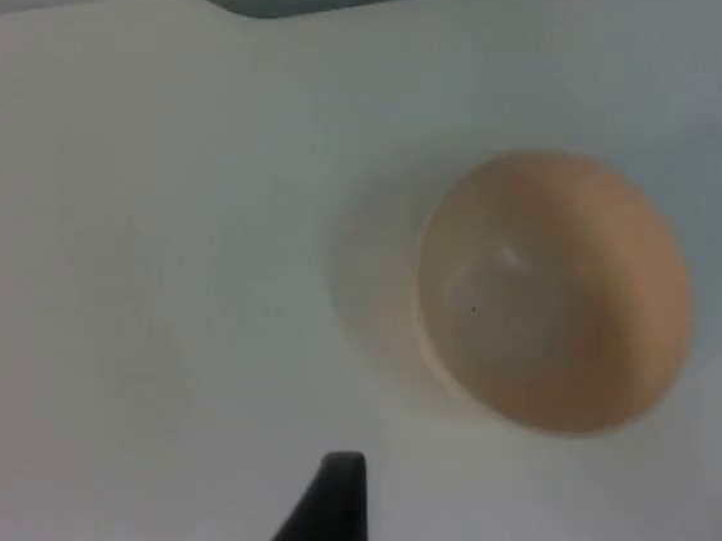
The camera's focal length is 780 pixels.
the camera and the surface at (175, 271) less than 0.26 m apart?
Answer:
No.
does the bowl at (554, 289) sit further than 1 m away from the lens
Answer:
No.
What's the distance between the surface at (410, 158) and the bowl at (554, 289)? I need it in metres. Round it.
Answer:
0.11 m.
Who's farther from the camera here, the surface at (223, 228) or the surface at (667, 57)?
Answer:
The surface at (667, 57).
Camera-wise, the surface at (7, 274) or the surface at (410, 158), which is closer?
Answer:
The surface at (7, 274).
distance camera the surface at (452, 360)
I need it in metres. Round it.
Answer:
0.42 m.
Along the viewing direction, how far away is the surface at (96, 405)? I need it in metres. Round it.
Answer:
0.38 m.
